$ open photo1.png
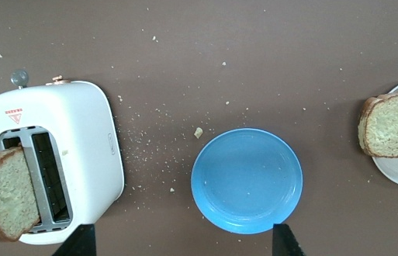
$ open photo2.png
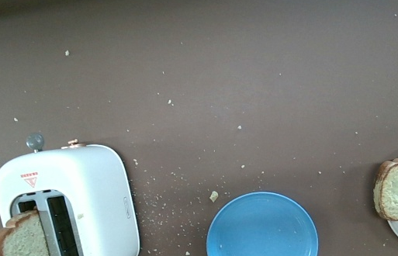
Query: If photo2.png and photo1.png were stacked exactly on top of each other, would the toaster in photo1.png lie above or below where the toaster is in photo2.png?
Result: Above
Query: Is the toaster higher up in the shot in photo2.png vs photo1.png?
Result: No
